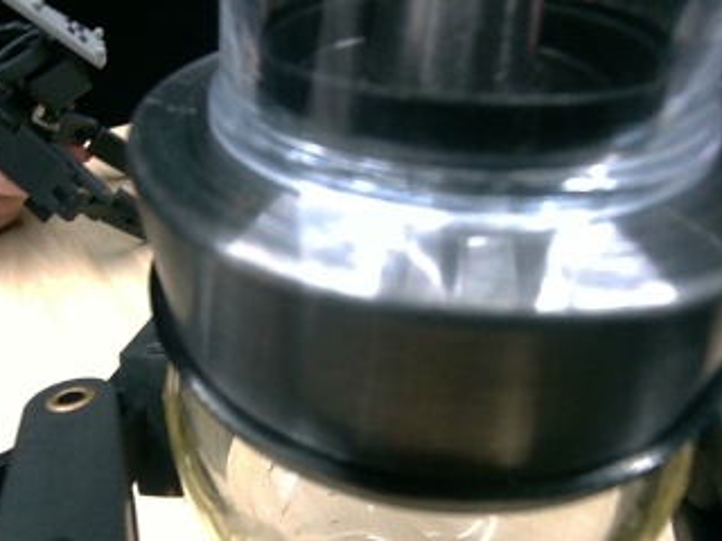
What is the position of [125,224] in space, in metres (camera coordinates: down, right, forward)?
(-0.029, -0.148, 0.299)

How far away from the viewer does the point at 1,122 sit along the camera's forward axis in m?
0.253

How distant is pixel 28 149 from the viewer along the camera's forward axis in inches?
10.11

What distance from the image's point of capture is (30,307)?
0.882 feet

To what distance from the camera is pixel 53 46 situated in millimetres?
262

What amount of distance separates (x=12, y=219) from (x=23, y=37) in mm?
114

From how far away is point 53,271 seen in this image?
0.964 ft

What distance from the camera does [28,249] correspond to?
307 mm

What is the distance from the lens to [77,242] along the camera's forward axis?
317mm

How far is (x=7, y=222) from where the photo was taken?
0.306 m

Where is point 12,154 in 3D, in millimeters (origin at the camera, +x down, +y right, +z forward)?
(-64, -191, 257)

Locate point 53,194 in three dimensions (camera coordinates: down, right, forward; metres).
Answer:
(-0.042, -0.171, 0.262)

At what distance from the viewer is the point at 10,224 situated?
0.324 meters
